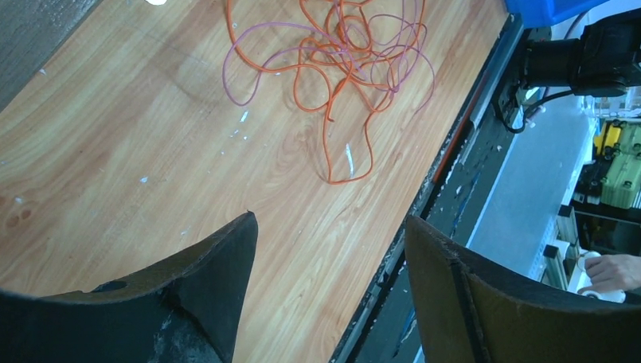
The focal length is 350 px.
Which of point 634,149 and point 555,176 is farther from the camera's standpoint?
point 634,149

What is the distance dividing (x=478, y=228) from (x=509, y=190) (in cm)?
10.6

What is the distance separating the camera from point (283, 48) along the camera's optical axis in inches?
9.12

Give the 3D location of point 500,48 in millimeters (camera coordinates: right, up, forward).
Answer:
(241, 177, 449)

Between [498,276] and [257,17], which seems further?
[257,17]

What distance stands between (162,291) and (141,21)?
158mm

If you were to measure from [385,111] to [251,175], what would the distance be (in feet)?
0.480

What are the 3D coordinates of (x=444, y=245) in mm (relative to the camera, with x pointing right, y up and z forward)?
(38, -20, 104)

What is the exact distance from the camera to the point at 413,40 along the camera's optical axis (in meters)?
0.323

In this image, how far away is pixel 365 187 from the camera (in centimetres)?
31.4

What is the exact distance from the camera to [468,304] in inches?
3.16

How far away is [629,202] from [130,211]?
452.9 cm

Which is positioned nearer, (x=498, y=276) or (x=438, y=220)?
(x=498, y=276)

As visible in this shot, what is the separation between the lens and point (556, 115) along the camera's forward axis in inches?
25.36

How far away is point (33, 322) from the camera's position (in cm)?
4.2

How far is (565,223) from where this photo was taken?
0.802 m

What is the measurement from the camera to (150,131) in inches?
7.38
